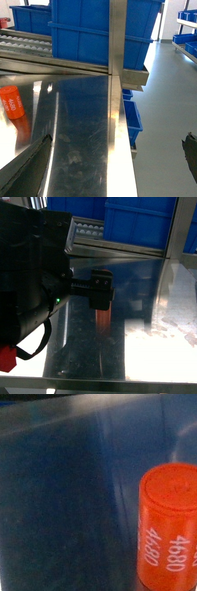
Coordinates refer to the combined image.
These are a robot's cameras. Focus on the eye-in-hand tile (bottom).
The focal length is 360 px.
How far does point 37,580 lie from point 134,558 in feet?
0.26

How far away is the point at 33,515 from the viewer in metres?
0.34

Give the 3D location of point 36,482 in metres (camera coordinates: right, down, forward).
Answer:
(-0.066, -0.010, 0.382)

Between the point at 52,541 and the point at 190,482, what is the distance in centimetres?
13.7

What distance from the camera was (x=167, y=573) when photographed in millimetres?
240

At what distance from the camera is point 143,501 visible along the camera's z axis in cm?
22.1

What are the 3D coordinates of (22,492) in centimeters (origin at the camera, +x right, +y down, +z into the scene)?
(-7.8, 0.1, 36.8)

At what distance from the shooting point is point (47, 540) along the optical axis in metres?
0.31

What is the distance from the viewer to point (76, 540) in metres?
0.31

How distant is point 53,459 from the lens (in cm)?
41.6

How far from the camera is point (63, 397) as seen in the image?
0.53 metres

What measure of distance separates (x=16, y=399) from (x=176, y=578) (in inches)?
15.19

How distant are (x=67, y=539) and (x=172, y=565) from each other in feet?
0.35

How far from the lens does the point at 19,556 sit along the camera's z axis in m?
0.30
